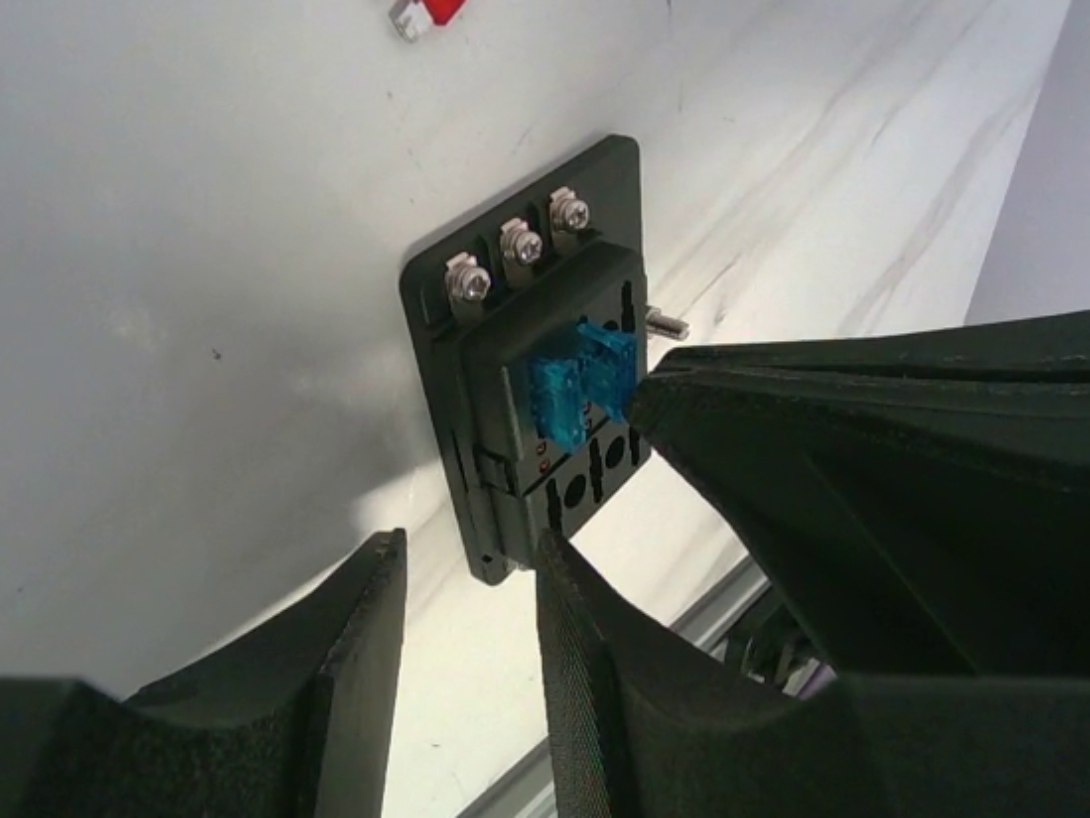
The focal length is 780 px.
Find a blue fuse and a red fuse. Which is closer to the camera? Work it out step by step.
Blue fuse: pixel (610, 352), depth ≈ 15.0 cm
Red fuse: pixel (433, 4), depth ≈ 12.1 cm
Comparison: 12.1 < 15.0
Closer: red fuse
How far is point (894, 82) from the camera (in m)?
0.288
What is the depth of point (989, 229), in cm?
51.0
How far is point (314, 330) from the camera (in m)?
0.129
